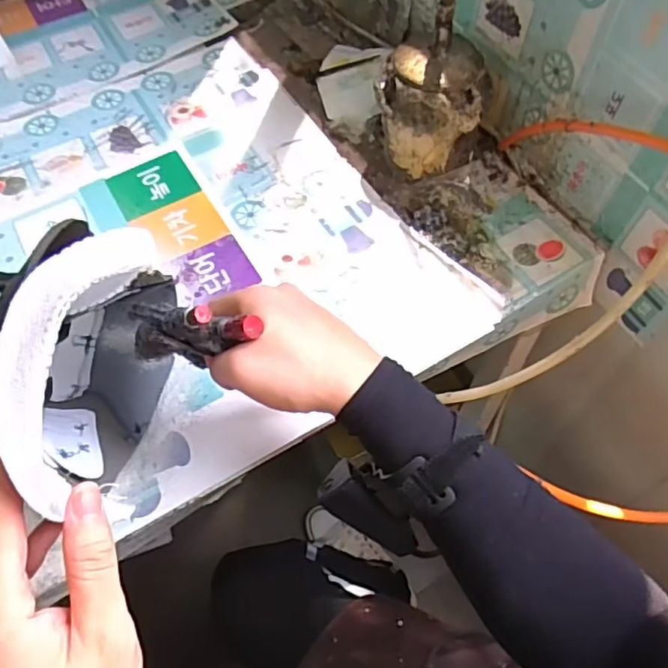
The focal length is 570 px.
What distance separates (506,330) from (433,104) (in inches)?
9.14

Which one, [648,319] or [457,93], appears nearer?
[457,93]

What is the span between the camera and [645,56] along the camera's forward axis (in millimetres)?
459

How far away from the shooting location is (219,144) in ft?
2.17

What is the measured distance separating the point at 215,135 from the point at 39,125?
21.9 cm

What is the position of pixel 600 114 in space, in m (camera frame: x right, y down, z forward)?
(0.242, -0.198, 0.520)

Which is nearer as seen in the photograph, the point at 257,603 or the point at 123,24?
the point at 257,603

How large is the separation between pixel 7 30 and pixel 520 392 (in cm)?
92.5

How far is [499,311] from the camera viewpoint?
531 millimetres

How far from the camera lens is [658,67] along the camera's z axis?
452 millimetres

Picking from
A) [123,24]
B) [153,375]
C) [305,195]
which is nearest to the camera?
[153,375]

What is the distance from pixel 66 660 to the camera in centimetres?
23.6

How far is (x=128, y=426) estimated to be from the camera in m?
0.47

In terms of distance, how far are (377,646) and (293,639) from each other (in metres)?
0.16

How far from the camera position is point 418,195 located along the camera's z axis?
23.84 inches

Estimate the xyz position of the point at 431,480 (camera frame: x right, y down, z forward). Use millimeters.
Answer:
(58, 86, 339)

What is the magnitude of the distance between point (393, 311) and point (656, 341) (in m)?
0.28

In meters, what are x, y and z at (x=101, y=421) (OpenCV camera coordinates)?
(-0.188, 0.070, 0.464)

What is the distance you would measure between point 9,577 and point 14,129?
62.1 centimetres

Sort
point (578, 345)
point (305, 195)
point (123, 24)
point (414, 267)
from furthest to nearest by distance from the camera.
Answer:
point (123, 24)
point (305, 195)
point (414, 267)
point (578, 345)

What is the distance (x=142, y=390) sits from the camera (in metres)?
0.49

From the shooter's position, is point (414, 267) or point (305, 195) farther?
point (305, 195)

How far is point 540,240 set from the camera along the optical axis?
22.95 inches
